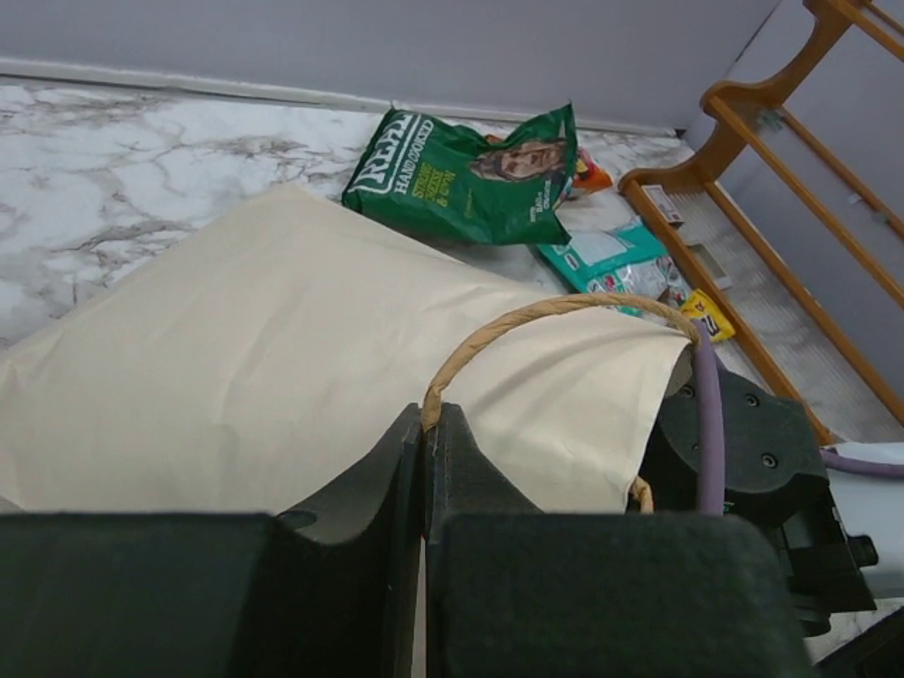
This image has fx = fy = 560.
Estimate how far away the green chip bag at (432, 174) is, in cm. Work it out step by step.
Real size ≈ 22.1 cm
Edges: (353, 174), (572, 174)
Apparent size = 572 − 353 = 219 px
Distance = focal length × real size ÷ apparent size = 560 × 22.1 ÷ 219 = 56.5 cm
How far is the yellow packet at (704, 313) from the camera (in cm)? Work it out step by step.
Real size ≈ 6.4 cm
Edges: (689, 298), (729, 338)
Apparent size = √((729 − 689)² + (338 − 298)²) = 57 px
Distance = focal length × real size ÷ apparent size = 560 × 6.4 ÷ 57 = 62.9 cm
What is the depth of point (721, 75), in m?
0.908
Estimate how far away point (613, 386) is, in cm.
16.9
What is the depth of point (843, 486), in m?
0.253
